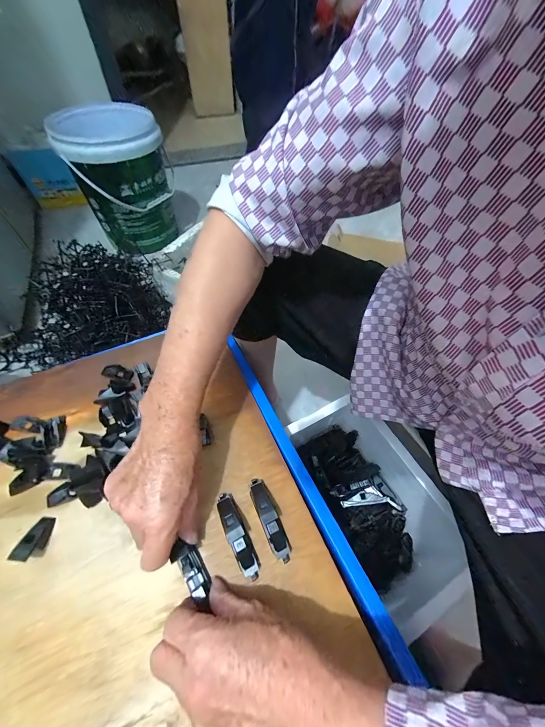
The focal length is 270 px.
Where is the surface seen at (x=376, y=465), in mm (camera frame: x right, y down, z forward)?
(198, 195, 523)

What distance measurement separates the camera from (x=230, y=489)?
31.5cm

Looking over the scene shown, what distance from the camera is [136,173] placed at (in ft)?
2.70

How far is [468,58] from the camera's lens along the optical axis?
0.14m

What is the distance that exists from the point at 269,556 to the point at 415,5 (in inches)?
16.55

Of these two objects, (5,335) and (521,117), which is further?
(5,335)

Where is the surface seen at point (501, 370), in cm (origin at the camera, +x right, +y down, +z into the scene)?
(15.1, 0.4, 18.0)

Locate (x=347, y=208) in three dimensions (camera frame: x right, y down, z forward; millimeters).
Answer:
(65, -135, 238)

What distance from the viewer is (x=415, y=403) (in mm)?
328

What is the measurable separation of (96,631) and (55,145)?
3.699ft

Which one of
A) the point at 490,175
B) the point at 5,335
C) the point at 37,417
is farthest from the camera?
the point at 5,335

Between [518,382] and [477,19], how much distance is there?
19.0cm

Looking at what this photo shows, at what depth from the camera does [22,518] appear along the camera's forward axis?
29.0 centimetres

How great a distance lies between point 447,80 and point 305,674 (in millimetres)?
359

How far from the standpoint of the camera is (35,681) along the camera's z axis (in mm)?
228

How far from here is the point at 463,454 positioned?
0.966ft

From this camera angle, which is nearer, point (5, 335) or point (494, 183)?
point (494, 183)

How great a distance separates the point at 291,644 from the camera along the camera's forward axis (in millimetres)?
192

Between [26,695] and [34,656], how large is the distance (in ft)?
0.07

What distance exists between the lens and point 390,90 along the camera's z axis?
167 millimetres

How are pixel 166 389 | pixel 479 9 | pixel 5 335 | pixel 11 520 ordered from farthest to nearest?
1. pixel 5 335
2. pixel 11 520
3. pixel 166 389
4. pixel 479 9

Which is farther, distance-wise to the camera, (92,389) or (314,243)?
(92,389)

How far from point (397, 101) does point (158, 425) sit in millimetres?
292
